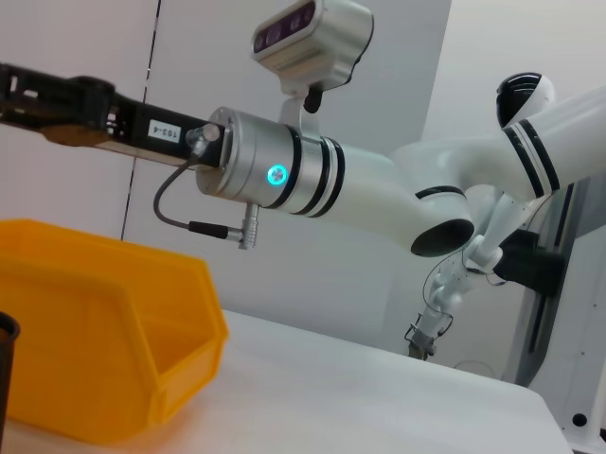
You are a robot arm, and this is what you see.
Q: How far from the camera would you say the spot at (229, 42) is in meters? Number only.
A: 0.791
Q: How far into the scene is the spot at (125, 163), counting from the camera in meters? Number only.
A: 0.811
Q: Depth estimate for the spot at (79, 30), please. (Unit: meters) Number only.
A: 0.753
Q: Quick check: how far is the spot at (229, 42) from the spot at (70, 254) in meters? Number only.
A: 0.408
